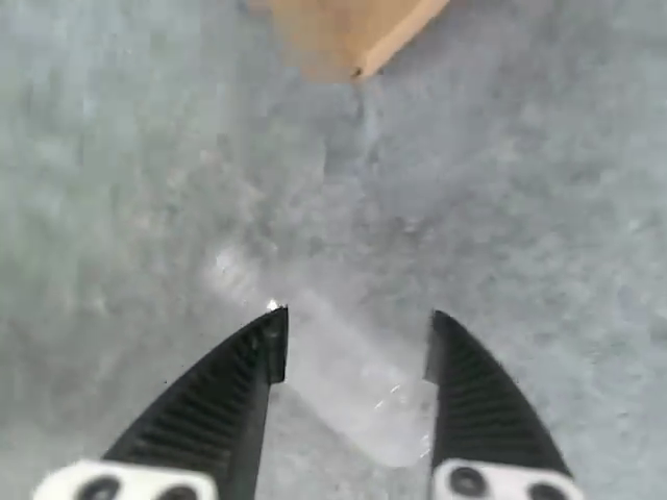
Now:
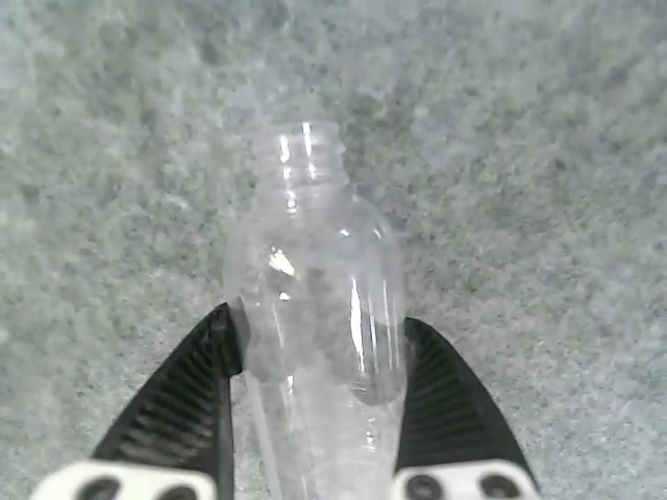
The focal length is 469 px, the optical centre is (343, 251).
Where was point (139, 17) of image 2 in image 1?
[296, 141]
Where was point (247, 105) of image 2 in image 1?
[335, 205]
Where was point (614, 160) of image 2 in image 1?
[509, 286]
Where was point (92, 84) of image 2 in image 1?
[250, 166]
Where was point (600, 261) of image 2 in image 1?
[488, 339]
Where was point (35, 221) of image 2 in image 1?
[167, 234]
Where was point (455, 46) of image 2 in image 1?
[453, 207]
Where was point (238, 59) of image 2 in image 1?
[341, 180]
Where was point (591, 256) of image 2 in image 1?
[485, 335]
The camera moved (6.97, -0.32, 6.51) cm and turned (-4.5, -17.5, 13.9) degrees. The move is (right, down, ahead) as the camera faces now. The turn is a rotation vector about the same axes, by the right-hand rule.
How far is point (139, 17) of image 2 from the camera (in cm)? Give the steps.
Same point in image 1: (296, 141)
Lens distortion: small
Corrected for the turn = (296, 141) rotated by (4.5, 17.5, -13.9) degrees = (409, 98)
Shift in x = 409 - 139 = 270 px
Pixels from centre = 409 - 343 = 66 px
Depth = (focal length * move right - pixels from centre * move ahead) / shift = (469 * 6.97 - 66 * 6.51) / 270 = (3268.93 - 429.66) / 270 = 2839.27 / 270 = 10.5 cm
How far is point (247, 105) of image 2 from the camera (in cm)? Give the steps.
Same point in image 1: (335, 205)
Lens distortion: small
Corrected for the turn = (335, 205) rotated by (4.5, 17.5, -13.9) degrees = (465, 150)
Shift in x = 465 - 247 = 218 px
Pixels from centre = 465 - 343 = 122 px
Depth = (focal length * move right - pixels from centre * move ahead) / shift = (469 * 6.97 - 122 * 6.51) / 218 = (3268.93 - 794.22) / 218 = 2474.71 / 218 = 11.4 cm
